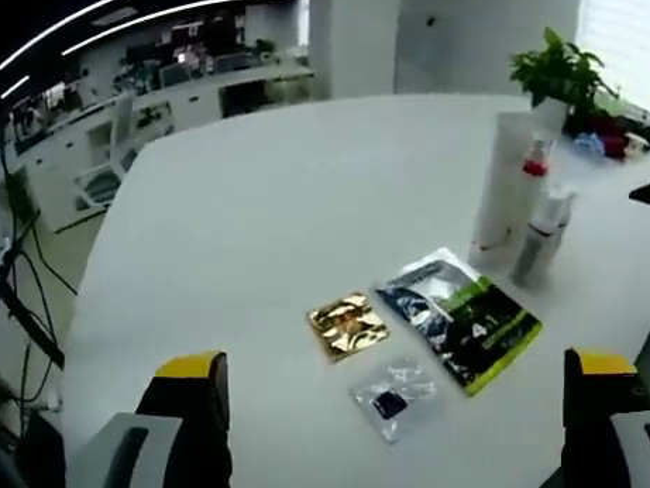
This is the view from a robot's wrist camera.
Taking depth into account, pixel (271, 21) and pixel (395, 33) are three hundred six centimetres apart.
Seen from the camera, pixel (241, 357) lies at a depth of twenty-six centimetres.
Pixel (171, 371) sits nine centimetres from the camera.
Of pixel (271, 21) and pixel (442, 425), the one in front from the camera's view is pixel (442, 425).
